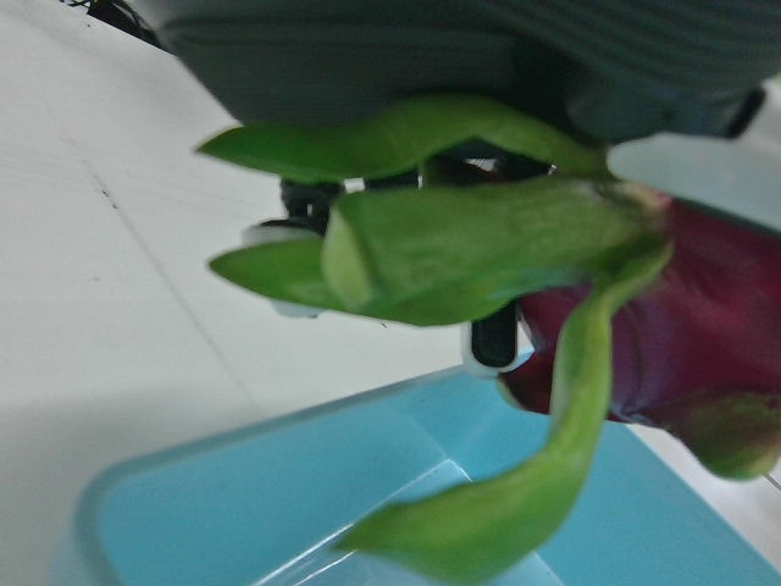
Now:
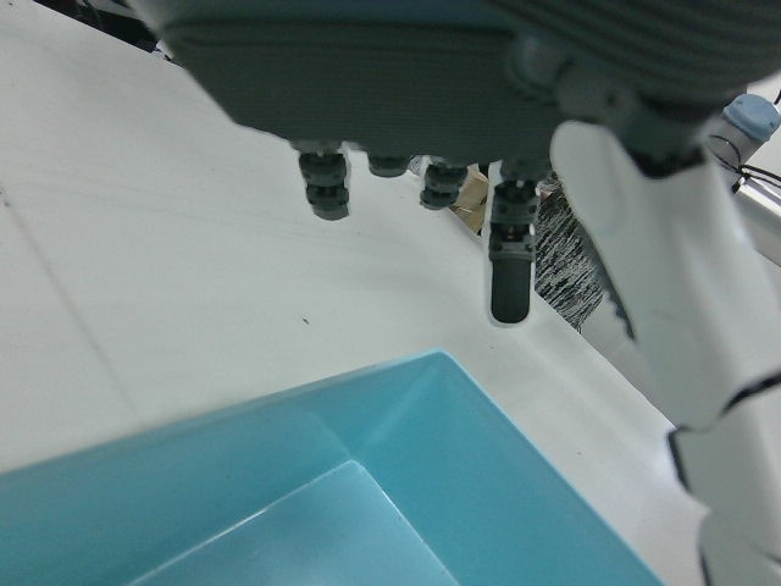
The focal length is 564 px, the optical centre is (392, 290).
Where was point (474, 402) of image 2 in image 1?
hidden
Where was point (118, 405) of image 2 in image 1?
[238, 398]
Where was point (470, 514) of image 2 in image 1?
[575, 513]
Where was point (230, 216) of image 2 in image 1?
hidden
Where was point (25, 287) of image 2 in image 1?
[142, 283]
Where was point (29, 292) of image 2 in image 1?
[147, 288]
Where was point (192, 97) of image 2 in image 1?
hidden
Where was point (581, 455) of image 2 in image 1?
hidden
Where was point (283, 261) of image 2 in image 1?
hidden
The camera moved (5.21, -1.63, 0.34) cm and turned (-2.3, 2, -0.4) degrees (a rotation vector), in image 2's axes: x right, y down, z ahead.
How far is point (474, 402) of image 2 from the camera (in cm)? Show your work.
In image 1: hidden, so can't triangulate
Depth ≈ 35.9 cm
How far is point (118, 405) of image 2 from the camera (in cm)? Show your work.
In image 1: (238, 398)
Lens distortion: small
Corrected for the turn = (238, 398) rotated by (2.3, -2, 0.4) degrees = (217, 375)
Shift in x = 217 - 118 = 99 px
Pixels from centre = 217 - 392 = -175 px
Depth = (focal length * move right - pixels from centre * move ahead) / shift = (564 * 5.21 - (-175) * 0.34) / 99 = (2938.44 - (-59.5)) / 99 = 2997.94 / 99 = 30.3 cm
